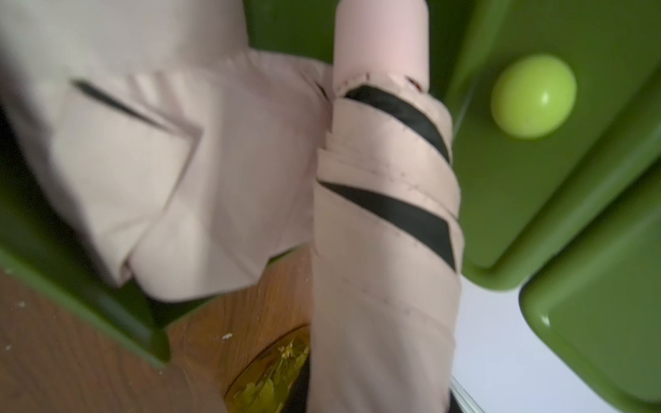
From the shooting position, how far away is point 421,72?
0.07m

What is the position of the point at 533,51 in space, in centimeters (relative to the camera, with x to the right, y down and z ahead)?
(6.7, -4.8, 8.2)

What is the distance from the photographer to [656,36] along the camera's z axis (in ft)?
0.20

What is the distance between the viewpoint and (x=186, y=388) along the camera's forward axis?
1.024 ft

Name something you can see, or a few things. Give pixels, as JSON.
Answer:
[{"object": "folded pink umbrella", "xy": [381, 209]}]

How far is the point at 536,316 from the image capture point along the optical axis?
0.388ft

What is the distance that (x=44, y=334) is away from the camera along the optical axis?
16.2 cm

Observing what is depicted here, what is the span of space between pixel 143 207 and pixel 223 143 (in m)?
0.02

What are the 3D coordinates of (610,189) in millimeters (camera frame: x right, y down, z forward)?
(93, -5, 81)

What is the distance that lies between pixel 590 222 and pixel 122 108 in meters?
0.15

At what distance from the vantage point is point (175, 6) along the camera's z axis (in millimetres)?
63

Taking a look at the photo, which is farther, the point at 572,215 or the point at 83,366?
the point at 83,366

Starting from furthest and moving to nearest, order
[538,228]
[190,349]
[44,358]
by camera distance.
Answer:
1. [190,349]
2. [44,358]
3. [538,228]

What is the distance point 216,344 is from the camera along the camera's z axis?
0.982 feet

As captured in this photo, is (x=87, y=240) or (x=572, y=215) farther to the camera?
(x=572, y=215)

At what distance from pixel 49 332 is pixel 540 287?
0.842 feet

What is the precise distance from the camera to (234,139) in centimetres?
7.7
